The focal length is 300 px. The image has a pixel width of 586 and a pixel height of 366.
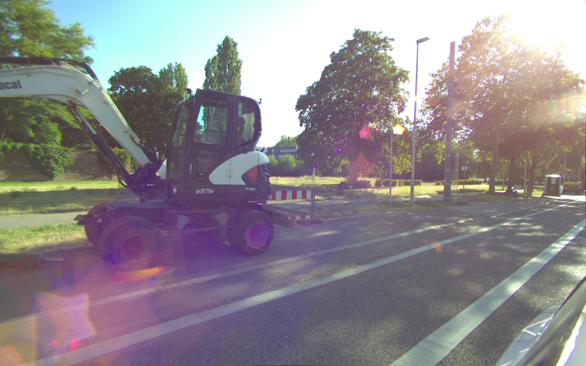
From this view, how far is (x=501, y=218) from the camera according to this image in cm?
1229

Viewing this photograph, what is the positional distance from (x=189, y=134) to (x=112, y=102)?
4.60ft

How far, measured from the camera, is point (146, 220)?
4.39 m

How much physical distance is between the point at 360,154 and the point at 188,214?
2455 centimetres

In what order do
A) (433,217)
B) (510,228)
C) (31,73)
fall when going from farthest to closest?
(433,217)
(510,228)
(31,73)

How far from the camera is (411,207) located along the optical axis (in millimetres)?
14415

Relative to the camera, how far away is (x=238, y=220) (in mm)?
5554

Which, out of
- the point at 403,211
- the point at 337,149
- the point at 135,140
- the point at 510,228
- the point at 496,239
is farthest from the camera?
the point at 337,149

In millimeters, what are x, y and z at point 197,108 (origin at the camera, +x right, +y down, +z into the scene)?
(-1509, -1125, 4980)

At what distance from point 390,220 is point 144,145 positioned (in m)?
7.98

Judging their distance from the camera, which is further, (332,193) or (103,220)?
(332,193)

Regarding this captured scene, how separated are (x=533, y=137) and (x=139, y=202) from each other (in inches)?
1367

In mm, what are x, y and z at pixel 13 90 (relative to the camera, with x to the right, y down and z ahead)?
(-3858, -1198, 4239)

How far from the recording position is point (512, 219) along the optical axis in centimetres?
1217

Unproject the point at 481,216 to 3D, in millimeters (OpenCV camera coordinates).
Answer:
(7996, 1459, 12590)

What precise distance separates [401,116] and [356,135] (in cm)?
555

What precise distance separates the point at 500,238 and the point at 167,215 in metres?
8.22

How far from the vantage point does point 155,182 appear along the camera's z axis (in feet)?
18.1

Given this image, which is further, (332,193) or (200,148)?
(332,193)

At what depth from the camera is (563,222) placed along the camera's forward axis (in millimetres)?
11016

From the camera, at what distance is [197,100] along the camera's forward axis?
4.98 metres

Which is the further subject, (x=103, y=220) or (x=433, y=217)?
(x=433, y=217)

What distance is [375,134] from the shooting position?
30329mm
